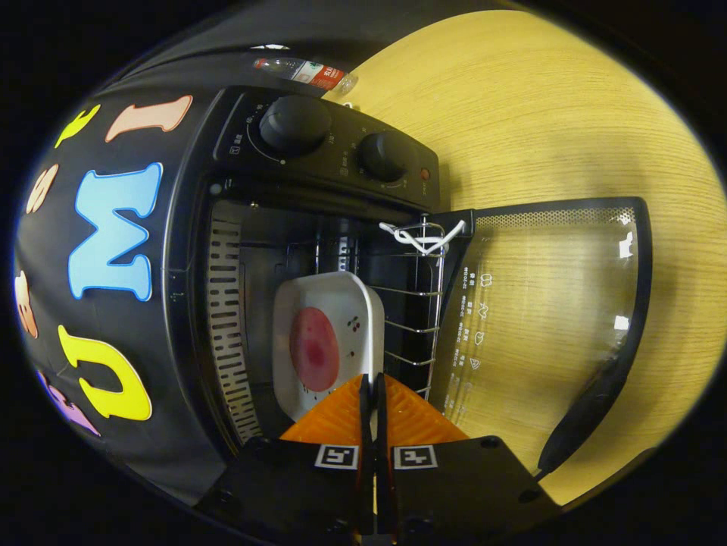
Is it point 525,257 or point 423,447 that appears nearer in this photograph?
point 423,447

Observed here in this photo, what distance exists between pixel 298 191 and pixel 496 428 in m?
0.237

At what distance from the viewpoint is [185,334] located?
0.094 meters

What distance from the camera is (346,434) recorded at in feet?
0.257

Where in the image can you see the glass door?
(547, 318)

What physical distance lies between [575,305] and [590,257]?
0.036 m

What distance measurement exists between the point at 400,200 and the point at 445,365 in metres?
0.150

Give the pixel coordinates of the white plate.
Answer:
(331, 341)

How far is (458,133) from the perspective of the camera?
7.07 inches

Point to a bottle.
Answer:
(304, 72)

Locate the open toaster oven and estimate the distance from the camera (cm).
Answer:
(312, 189), 12.6 cm

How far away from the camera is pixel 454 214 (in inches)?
5.99

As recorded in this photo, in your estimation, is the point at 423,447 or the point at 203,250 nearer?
the point at 423,447

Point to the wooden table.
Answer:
(554,114)

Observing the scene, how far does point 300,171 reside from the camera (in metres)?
0.116

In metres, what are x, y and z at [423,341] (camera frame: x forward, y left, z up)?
(0.165, -0.042, -0.055)

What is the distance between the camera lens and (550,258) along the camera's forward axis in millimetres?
126

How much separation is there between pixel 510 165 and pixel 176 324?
0.239m

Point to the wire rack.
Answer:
[410,318]

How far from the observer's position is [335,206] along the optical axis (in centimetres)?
13.8

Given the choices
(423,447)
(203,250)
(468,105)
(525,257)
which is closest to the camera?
(423,447)

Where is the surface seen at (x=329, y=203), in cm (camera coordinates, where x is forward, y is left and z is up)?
(13.5, 1.9, 4.5)

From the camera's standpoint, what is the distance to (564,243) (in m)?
0.118
